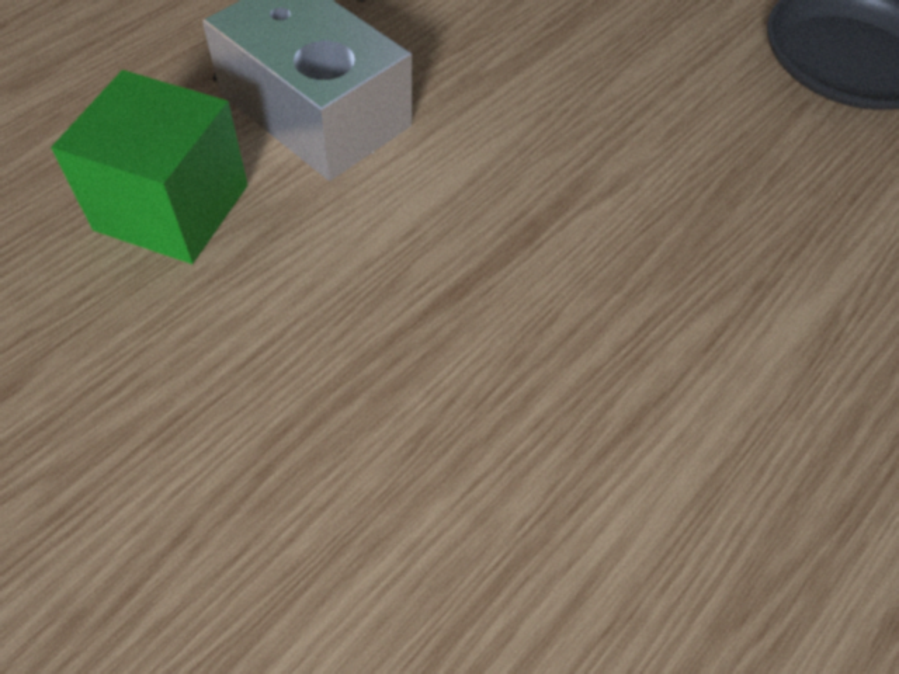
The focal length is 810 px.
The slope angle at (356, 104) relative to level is 90 degrees.
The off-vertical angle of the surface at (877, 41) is 90 degrees.
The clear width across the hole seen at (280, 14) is 8 millimeters.
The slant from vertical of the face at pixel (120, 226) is 0 degrees.
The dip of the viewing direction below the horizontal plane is 57 degrees.
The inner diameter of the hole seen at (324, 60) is 21 millimeters.
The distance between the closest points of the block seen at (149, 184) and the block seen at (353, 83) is 23 millimeters.
